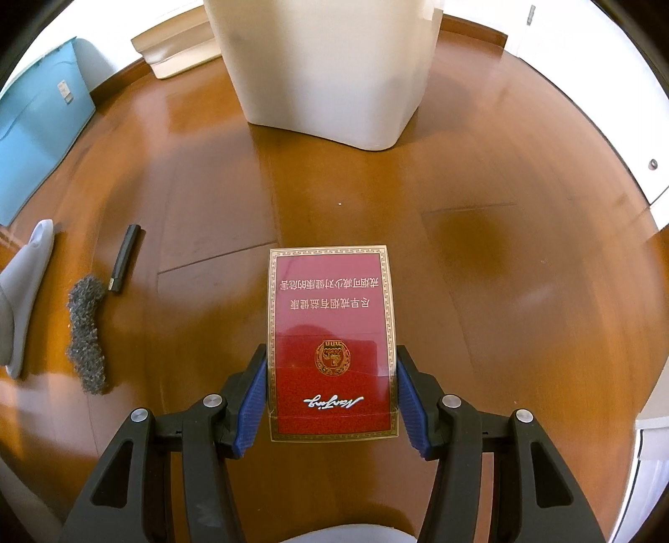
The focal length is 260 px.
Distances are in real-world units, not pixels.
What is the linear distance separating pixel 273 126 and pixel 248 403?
293 mm

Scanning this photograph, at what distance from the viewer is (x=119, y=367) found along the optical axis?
180 mm

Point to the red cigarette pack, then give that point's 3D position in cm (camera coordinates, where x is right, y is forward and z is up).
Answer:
[332,346], at (0.0, 10.4, -2.5)

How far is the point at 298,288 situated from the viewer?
0.365ft

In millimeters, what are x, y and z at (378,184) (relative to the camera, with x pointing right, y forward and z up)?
(44, 234, 97)

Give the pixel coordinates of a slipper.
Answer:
[25, 292]

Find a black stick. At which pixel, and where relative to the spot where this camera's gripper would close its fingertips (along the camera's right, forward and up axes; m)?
[125, 258], offset (-0.220, 0.077, 0.065)

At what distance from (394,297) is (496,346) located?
0.10 meters

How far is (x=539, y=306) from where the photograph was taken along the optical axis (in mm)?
188

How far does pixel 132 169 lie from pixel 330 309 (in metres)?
0.39

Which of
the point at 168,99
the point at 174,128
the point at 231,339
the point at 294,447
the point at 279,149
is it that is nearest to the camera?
the point at 294,447

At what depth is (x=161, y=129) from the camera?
0.998ft

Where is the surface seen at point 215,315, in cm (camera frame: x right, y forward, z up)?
(-9.7, 19.7, -2.5)

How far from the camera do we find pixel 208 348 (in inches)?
7.39

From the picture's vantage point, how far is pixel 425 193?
230mm

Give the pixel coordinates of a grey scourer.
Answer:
(85, 334)

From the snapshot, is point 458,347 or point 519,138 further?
point 519,138

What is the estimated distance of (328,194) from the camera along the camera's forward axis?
23.2 centimetres

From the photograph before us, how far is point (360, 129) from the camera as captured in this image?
216 millimetres

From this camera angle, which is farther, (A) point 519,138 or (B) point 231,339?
(A) point 519,138

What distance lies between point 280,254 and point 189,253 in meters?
0.15
